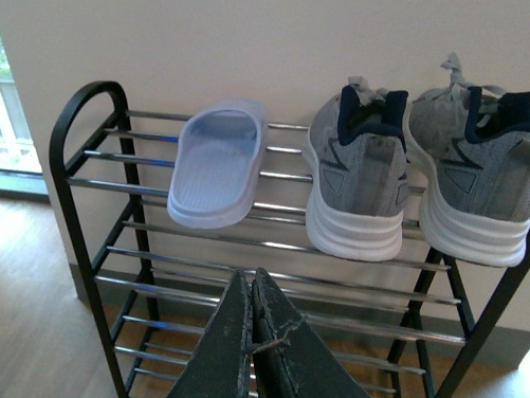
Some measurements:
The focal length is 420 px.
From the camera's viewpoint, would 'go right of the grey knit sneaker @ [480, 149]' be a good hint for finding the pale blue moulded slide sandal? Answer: no
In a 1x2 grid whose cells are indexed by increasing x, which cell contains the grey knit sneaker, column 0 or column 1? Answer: column 1
